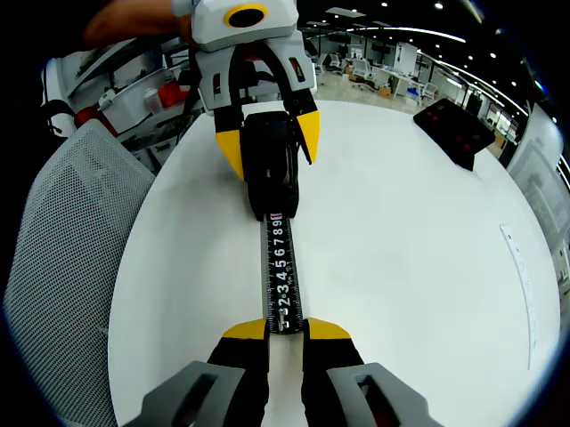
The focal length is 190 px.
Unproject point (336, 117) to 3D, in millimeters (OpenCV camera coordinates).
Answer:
(101, -225, 335)

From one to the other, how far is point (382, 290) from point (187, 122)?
4.562 feet

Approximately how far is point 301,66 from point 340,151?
0.496 ft

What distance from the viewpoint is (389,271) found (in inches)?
5.67

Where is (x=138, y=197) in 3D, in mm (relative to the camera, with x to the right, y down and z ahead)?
(-224, -43, 217)

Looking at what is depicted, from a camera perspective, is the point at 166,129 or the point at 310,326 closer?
the point at 310,326

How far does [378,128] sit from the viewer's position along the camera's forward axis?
308 millimetres

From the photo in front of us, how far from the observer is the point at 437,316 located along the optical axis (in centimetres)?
11.3

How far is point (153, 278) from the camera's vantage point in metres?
0.145

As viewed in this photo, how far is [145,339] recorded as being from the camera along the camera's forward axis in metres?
0.109

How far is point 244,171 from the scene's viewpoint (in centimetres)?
15.9

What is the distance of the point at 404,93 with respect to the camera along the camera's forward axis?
9.000 ft

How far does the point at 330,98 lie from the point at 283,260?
308.6cm

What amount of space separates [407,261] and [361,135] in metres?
0.235

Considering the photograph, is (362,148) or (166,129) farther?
(166,129)

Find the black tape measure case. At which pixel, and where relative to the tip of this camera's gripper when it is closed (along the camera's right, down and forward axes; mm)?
[272, 170], offset (-16, -108, 24)

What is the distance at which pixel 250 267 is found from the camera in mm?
153

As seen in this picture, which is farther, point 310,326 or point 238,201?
point 238,201
